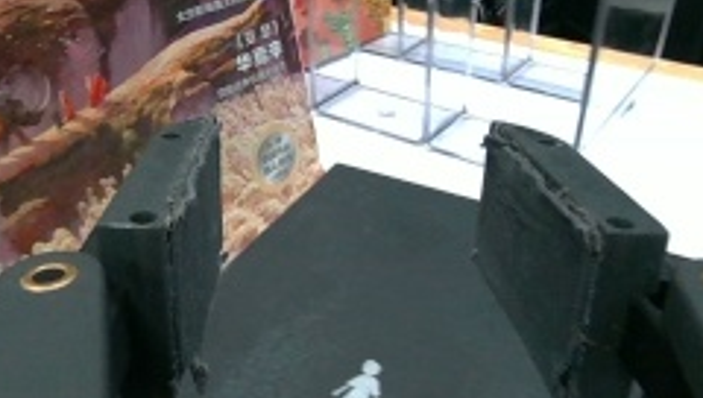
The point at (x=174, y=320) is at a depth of 0.075 meters.
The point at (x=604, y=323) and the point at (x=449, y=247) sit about 0.150 meters from each other.
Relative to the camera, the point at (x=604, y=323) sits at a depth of 0.079 meters.
